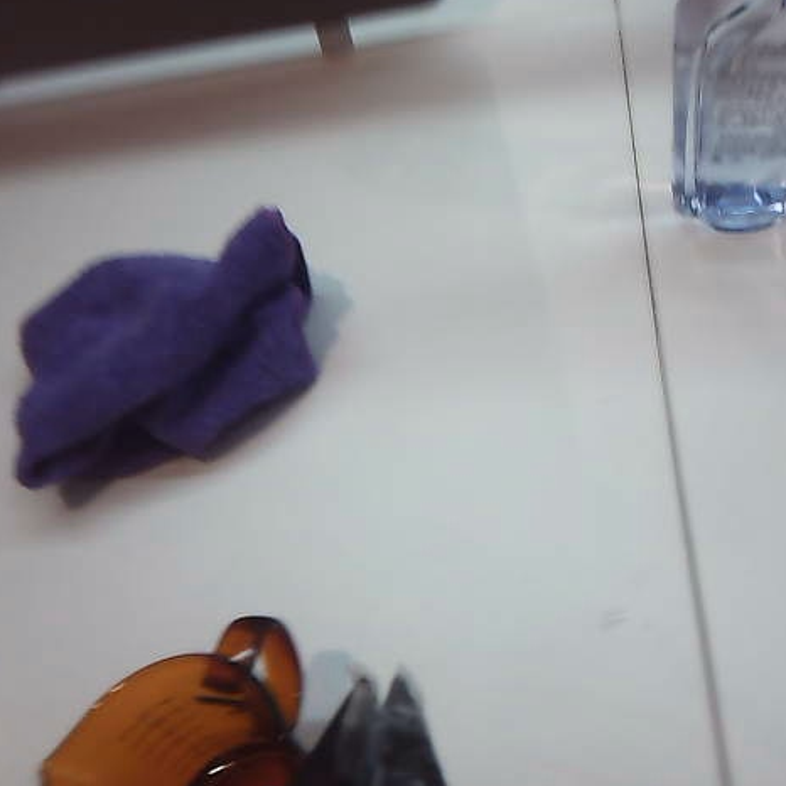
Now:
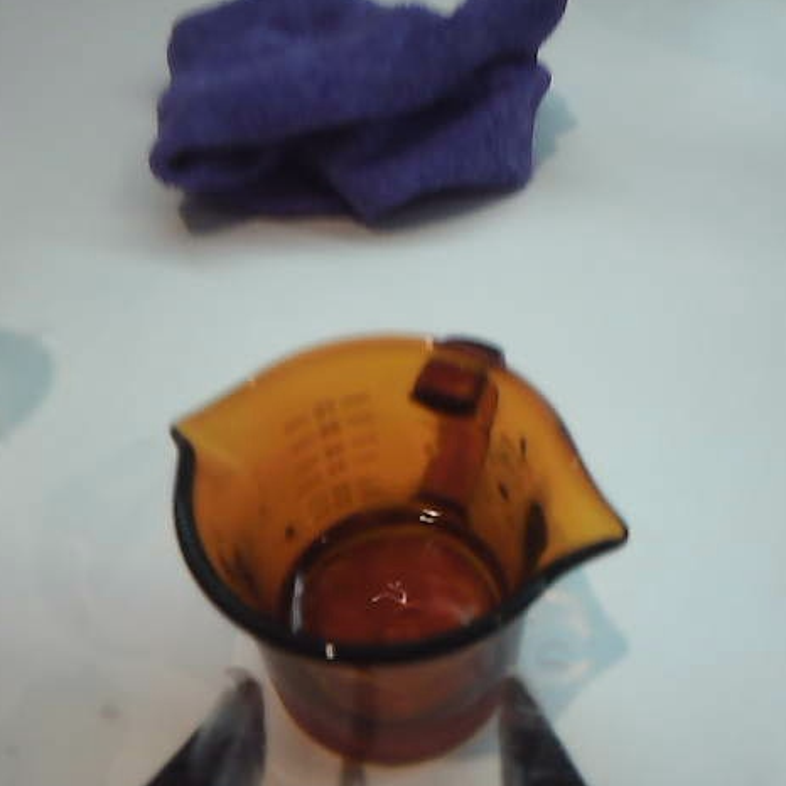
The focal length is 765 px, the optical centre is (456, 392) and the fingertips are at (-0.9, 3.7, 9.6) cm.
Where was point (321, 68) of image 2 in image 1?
[117, 364]
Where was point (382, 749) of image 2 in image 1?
out of view
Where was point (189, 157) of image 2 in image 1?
[44, 463]
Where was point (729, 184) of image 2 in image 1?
[471, 327]
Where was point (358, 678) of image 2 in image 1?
out of view
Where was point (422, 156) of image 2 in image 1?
[218, 400]
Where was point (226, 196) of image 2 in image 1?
[88, 470]
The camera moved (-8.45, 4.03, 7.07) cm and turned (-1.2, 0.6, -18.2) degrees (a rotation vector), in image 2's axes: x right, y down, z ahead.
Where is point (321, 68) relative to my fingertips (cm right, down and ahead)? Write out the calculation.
Same point in image 1: (117, 364)
Lens distortion: small
With the camera's turn undone = (117, 364) rotated by (1.2, -0.6, 18.2) degrees = (135, 242)
Shift in x = 135 - 321 = -186 px
Pixels from centre = 135 - 456 = -321 px
Depth = (focal length × move right - pixels from centre × move ahead) / shift = (765 × (-8.45) - (-321) × 7.07) / (-186) = (-6464.25 - (-2269.47)) / (-186) = -4194.78 / (-186) = 22.6 cm
Right of the camera = (x - centre x) × depth / focal length = (321 - 456) × 22.6 / 765 = -4.0 cm
Down from the camera = (y - centre y) × depth / focal length = (68 - 392) × 22.6 / 765 = -9.6 cm
Offset = (right, down, depth) - fingertips = (-4.0, -9.6, 22.6) - (-0.9, 3.7, 9.6) = (-3.1, -13.3, 13.0) cm
Would the fingertips close on that exact spot? no
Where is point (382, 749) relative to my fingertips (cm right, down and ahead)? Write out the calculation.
Same point in image 1: out of view, so can't triangulate
Estimated depth ≈ 13.6 cm
Right of the camera = (x - centre x) × depth / focal length = (382 - 456) × 13.6 / 765 = -1.3 cm
Down from the camera = (y - centre y) × depth / focal length = (749 - 392) × 13.6 / 765 = 6.3 cm
Offset = (right, down, depth) - fingertips = (-1.3, 6.3, 13.6) - (-0.9, 3.7, 9.6) = (-0.4, 2.6, 4.0) cm
Would the fingertips close on that exact spot? no
